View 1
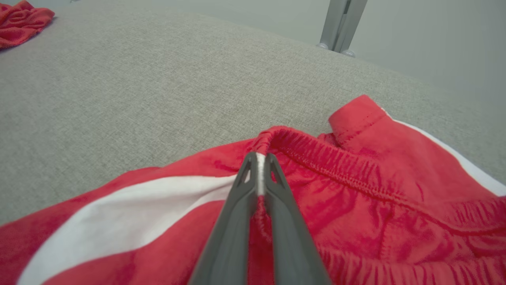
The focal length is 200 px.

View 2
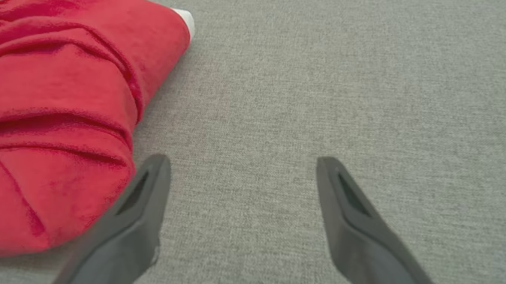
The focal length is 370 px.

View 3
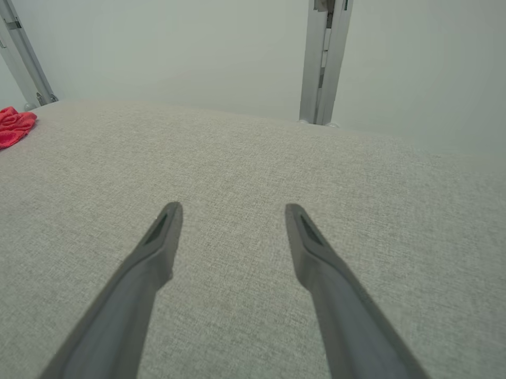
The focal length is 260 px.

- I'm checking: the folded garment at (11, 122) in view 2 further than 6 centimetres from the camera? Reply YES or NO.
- YES
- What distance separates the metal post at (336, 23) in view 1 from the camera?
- 45.6 centimetres
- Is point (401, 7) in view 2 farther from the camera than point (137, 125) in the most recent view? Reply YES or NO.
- NO
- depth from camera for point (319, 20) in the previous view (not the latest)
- 27.7 centimetres
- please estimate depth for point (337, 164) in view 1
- 12.0 centimetres
